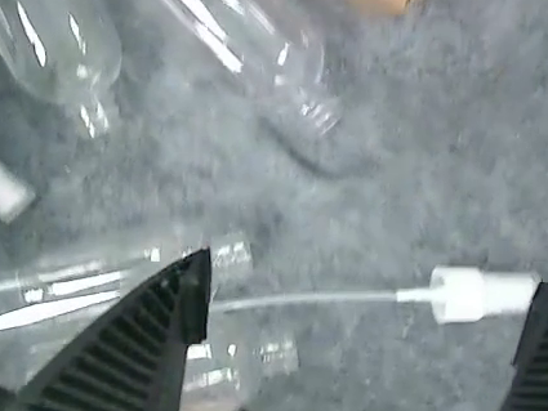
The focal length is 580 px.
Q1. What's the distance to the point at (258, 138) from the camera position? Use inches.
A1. About 9.7 inches.

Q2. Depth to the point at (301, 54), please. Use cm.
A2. About 23.9 centimetres.

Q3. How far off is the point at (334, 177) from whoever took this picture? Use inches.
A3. About 9.8 inches.

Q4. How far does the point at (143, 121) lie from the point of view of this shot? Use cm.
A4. About 24.5 centimetres.

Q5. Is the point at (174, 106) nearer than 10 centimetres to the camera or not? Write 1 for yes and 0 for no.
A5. 0

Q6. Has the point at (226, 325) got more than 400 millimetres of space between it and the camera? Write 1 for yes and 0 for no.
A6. 0

